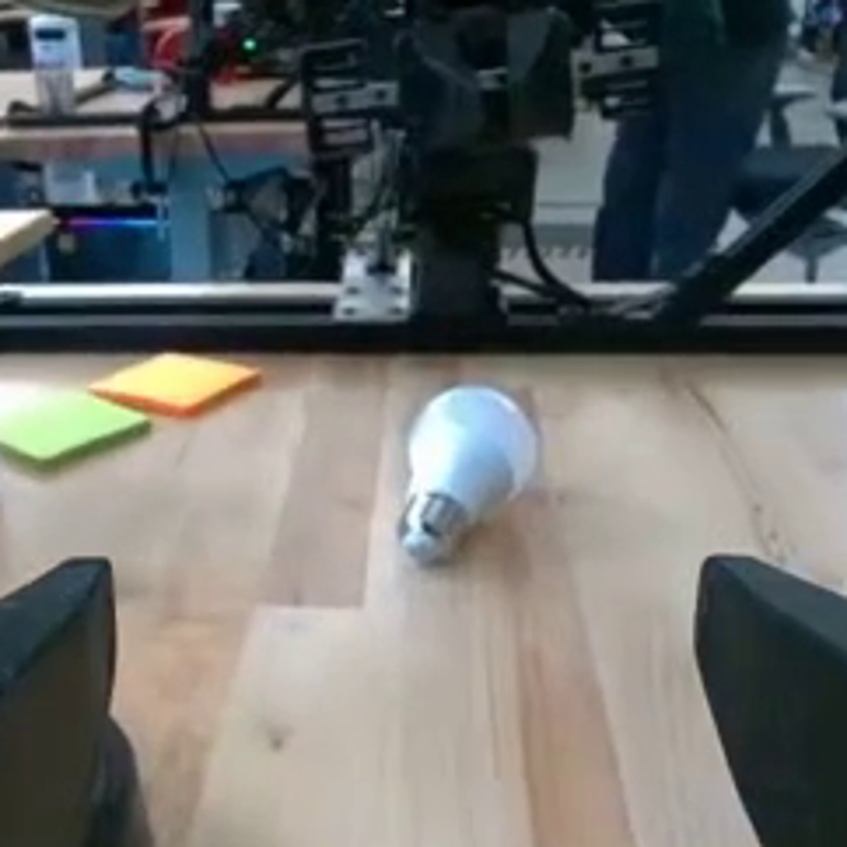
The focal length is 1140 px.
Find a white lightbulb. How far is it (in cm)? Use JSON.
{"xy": [470, 449], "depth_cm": 50.3}
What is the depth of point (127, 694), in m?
0.405
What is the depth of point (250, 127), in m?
2.149
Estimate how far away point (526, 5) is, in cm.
56.6
